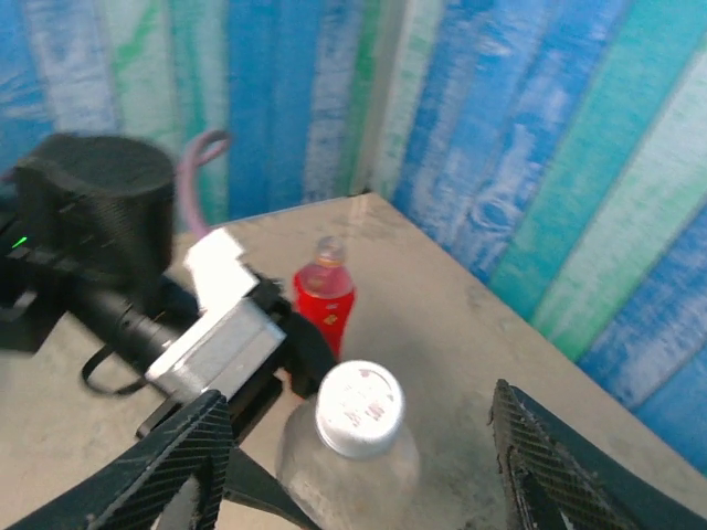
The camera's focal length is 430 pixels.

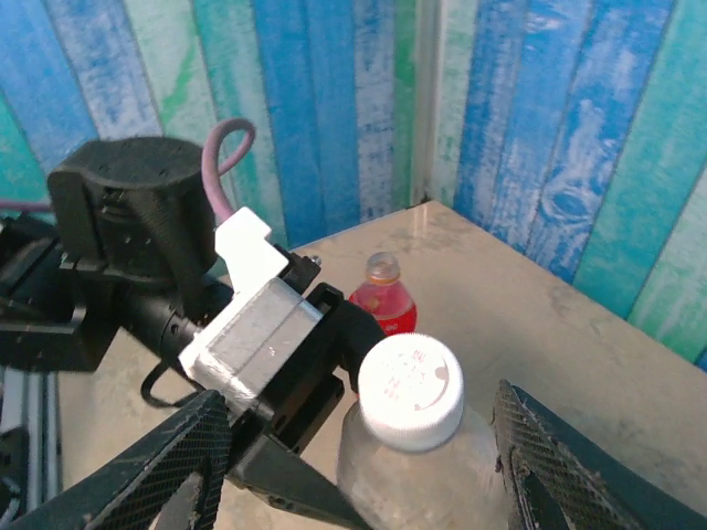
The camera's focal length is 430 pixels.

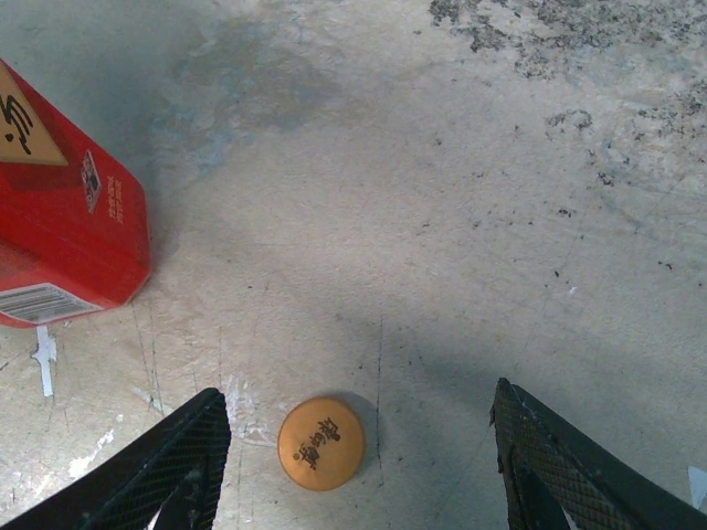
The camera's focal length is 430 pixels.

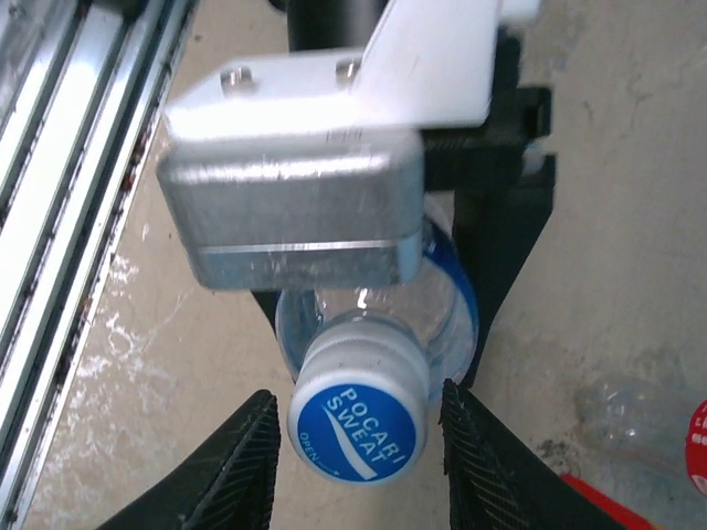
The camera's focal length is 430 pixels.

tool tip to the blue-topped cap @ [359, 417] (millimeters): 9
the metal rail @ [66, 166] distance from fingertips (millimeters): 297
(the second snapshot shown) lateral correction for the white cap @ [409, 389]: right
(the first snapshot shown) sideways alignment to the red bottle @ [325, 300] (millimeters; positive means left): 33
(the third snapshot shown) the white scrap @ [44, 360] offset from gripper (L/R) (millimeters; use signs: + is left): 121
